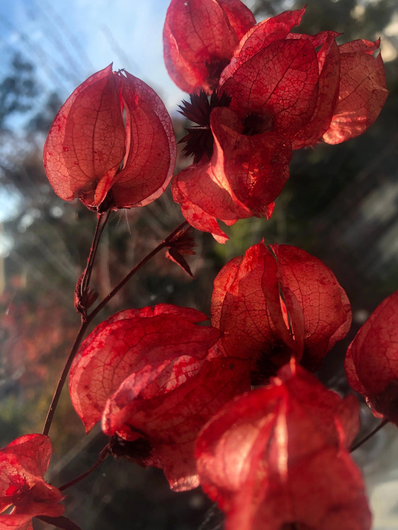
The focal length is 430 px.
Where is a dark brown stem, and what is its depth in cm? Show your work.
Position in the image: (94, 314)
Edges: (43, 432), (184, 221)
Apparent size = sqrt((184 - 43)**2 + (432 - 221)**2) = 254 px
True size ~ 7.0 cm
Depth = focal length * true size / apparent size = 430 * 7.0 / 254 = 11.9 cm
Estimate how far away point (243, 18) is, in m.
0.127
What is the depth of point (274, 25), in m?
0.099
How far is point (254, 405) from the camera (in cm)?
5.8
